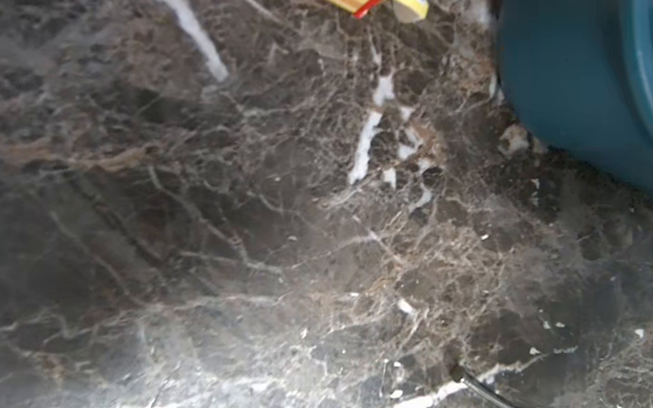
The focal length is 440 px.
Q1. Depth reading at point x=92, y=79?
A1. around 12.6 centimetres

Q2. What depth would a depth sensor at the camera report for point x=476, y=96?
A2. around 17.9 centimetres

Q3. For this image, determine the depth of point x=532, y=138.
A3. around 19.3 centimetres

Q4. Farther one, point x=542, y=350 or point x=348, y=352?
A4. point x=542, y=350

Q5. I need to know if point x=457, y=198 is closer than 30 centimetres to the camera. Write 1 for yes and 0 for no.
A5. 1

